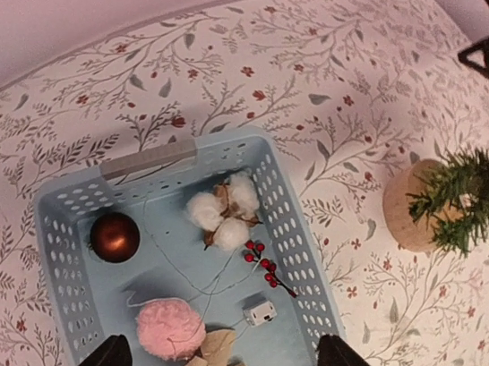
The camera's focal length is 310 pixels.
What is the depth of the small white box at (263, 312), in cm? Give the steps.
True size ≈ 2.9 cm
Edge pixels: (246, 320), (274, 308)
Apparent size = √((274 − 246)² + (320 − 308)²) = 30 px
Distance = focal length × true size / apparent size = 310 × 2.9 / 30 = 30.0 cm
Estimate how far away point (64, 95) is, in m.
0.339
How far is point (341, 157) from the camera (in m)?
0.351
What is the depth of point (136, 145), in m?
0.329
